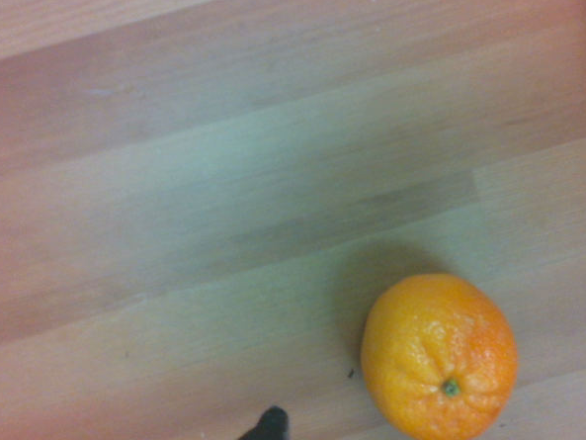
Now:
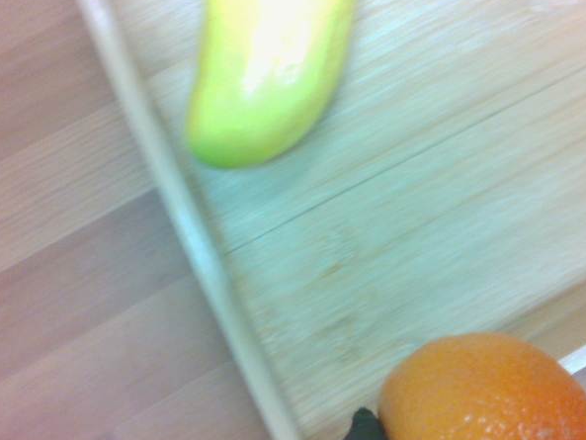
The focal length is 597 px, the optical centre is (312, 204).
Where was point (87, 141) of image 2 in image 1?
out of view
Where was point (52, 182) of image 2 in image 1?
out of view
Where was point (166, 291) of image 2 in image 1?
[563, 26]
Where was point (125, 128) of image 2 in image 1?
out of view
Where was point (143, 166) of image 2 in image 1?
out of view
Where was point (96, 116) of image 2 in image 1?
out of view
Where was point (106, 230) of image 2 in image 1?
out of view
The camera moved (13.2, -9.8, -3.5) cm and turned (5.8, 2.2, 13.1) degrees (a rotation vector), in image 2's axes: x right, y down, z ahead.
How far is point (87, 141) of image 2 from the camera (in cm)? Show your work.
In image 1: out of view, so can't triangulate
Depth by eye: about 26.4 cm
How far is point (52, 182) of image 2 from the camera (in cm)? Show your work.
In image 1: out of view, so can't triangulate
Depth by eye: about 26.2 cm
